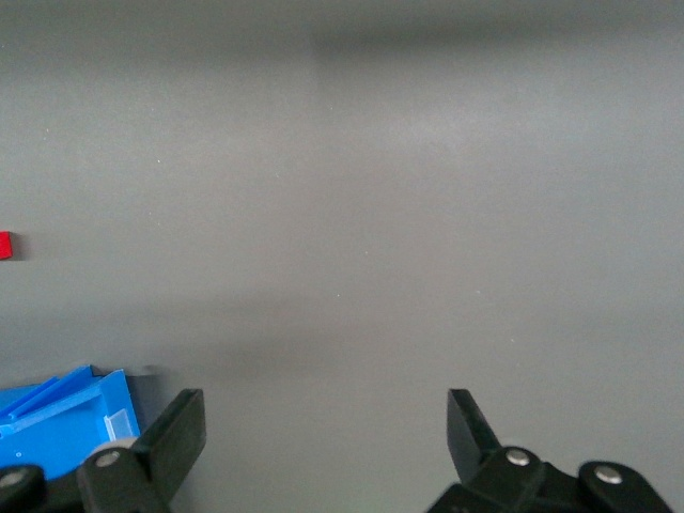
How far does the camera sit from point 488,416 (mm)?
597 mm, roughly.

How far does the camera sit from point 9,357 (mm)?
591 mm, roughly.

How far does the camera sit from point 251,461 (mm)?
617 mm, roughly.

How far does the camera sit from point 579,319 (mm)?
568 mm, roughly.

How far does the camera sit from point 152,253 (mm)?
560 mm, roughly.

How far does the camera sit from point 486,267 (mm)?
556 mm, roughly.

